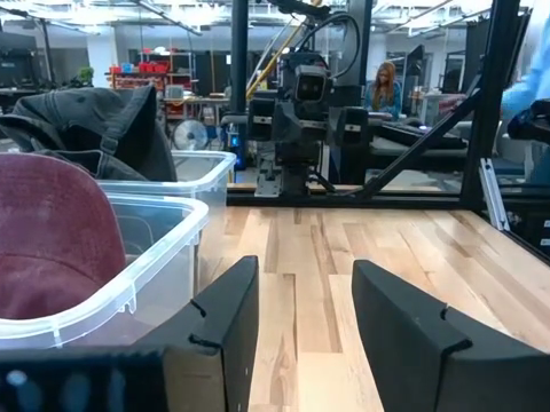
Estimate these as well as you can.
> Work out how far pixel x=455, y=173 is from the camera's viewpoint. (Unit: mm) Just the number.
805
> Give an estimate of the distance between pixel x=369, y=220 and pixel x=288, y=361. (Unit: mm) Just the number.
371
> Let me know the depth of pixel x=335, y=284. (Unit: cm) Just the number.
43.7
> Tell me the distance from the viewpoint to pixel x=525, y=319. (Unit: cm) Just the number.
38.0
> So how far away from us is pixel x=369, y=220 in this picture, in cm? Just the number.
64.1
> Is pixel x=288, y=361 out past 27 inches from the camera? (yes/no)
No
